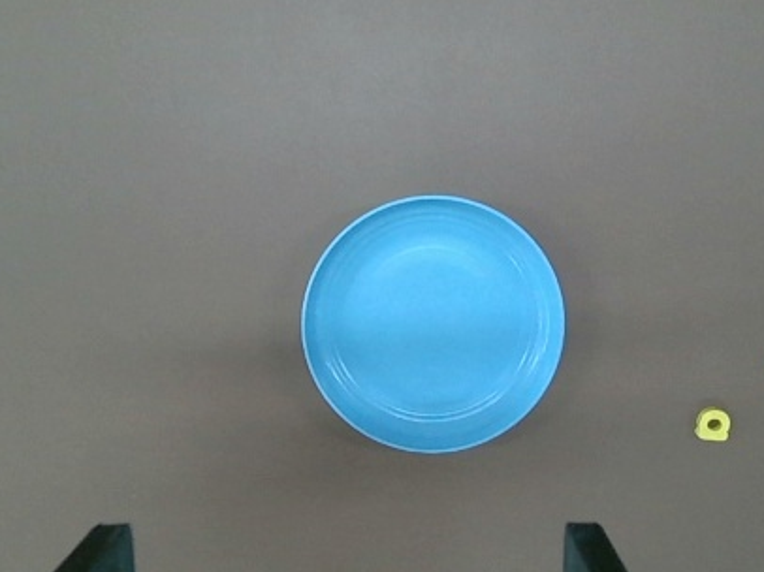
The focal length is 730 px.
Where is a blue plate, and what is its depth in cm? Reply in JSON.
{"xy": [435, 298], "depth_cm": 56.5}
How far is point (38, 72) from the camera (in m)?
0.551
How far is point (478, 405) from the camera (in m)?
0.572
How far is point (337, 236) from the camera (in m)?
0.565
